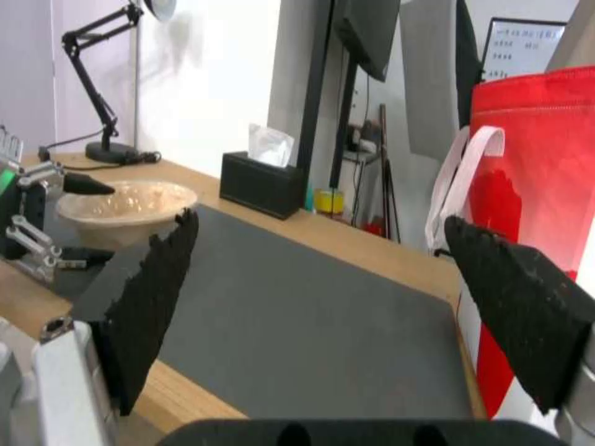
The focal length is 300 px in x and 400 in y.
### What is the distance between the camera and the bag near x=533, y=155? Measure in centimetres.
28.9

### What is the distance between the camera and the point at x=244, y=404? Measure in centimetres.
31.4

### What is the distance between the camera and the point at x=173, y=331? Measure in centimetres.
37.8

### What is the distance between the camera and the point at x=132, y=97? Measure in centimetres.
112.4

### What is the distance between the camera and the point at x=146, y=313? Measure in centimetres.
8.8

